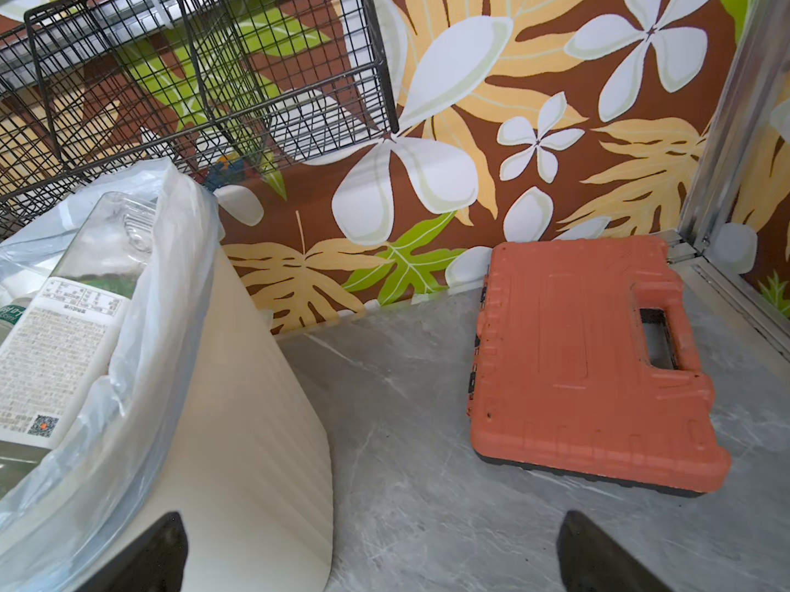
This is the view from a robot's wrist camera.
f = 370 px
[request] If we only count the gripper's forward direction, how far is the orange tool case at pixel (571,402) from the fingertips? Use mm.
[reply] 204 mm more.
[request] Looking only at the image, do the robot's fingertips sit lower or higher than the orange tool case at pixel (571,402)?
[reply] The robot's fingertips are lower in the image.
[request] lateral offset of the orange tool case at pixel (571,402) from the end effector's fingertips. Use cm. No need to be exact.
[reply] My estimate is 18 cm right.
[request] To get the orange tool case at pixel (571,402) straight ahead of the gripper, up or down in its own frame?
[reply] Move the gripper down.
